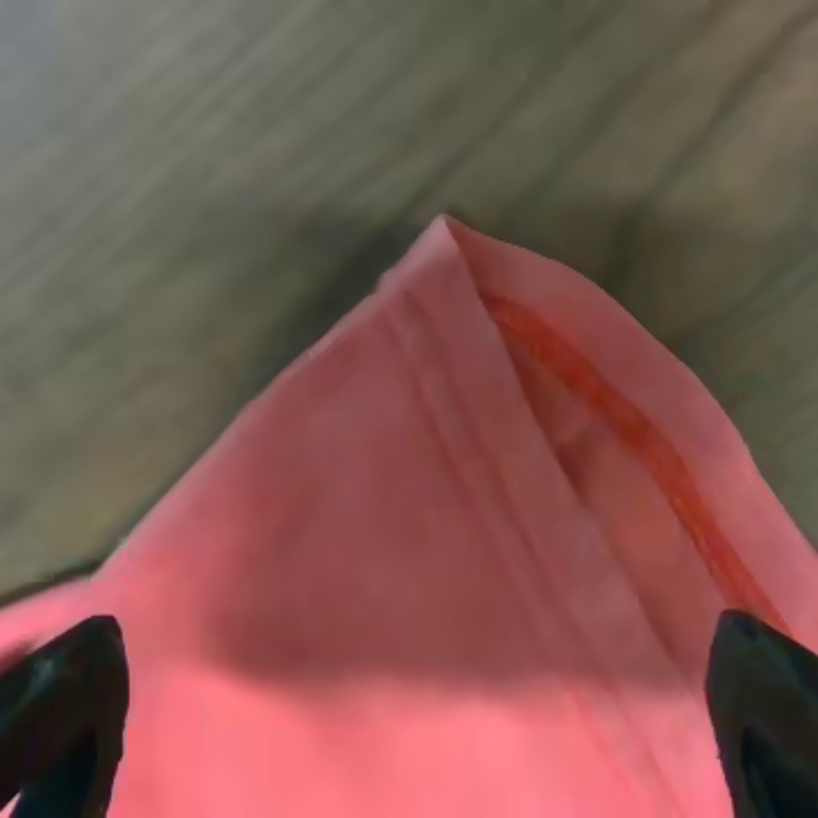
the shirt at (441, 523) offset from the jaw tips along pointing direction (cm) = 5
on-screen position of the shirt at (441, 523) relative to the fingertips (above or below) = above
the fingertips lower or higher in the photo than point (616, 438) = lower
